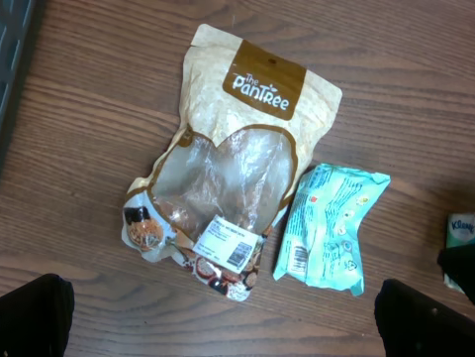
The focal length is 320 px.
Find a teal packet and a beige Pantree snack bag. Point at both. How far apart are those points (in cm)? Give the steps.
Teal packet: at (337, 193), depth ≈ 28.7 cm
Beige Pantree snack bag: at (204, 208), depth ≈ 27.6 cm
Gap in the image plane ≈ 11.9 cm
Depth gap = 28.7 - 27.6 = 1.1 cm
Straight-line distance = √(gap in the image plane² + depth gap²) = √(11.9² + 1.1²) = 12.0 cm
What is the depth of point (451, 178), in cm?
33.2
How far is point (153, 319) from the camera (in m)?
0.304
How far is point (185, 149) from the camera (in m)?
0.277
